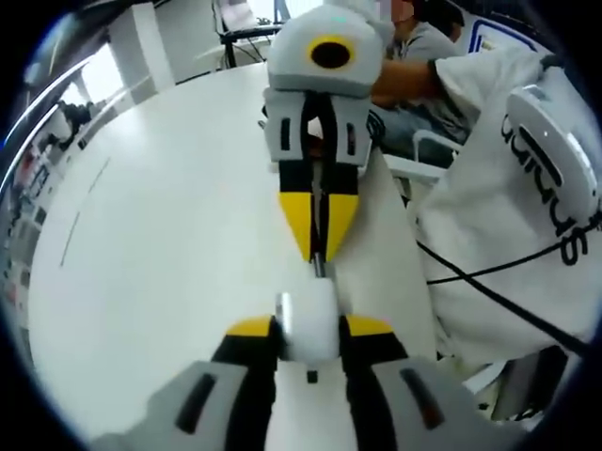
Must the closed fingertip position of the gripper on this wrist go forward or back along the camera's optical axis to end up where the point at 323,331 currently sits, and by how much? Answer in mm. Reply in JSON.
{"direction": "back", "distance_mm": 29}

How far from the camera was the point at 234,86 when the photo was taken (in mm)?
380

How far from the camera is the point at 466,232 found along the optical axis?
9.58 inches

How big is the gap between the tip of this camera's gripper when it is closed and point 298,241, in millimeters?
41

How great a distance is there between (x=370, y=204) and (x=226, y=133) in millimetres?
226

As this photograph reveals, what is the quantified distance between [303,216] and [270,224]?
0.050 m

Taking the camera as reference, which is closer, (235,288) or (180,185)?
(235,288)

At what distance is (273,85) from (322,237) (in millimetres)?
123

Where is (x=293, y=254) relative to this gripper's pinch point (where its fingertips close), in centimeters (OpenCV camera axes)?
(-0.7, -2.7, 3.3)

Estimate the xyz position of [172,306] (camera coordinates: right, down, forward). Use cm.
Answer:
(-11.6, 7.1, 13.4)

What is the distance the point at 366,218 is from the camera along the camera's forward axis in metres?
0.172

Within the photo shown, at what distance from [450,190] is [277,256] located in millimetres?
329

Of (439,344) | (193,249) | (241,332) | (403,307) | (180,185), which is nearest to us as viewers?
(241,332)

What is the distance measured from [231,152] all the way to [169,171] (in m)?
0.098

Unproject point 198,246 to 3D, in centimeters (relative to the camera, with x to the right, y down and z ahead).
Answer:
(-9.8, 2.0, 16.3)

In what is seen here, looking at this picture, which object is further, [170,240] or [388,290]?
[170,240]

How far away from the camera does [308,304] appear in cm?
10.2

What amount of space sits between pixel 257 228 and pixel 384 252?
0.362ft

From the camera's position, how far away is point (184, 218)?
0.592 ft

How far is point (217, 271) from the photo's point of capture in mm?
151

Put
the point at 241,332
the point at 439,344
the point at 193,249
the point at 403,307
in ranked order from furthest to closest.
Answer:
the point at 439,344, the point at 193,249, the point at 403,307, the point at 241,332

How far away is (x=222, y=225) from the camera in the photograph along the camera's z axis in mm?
174

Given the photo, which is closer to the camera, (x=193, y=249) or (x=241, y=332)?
(x=241, y=332)

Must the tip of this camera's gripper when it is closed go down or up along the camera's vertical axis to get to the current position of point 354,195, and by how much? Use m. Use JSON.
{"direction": "up", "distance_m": 0.071}

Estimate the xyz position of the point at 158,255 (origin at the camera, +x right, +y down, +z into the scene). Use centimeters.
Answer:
(-14.9, 3.0, 15.9)

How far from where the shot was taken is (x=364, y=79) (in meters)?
0.109

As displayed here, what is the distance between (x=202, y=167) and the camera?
21.9cm
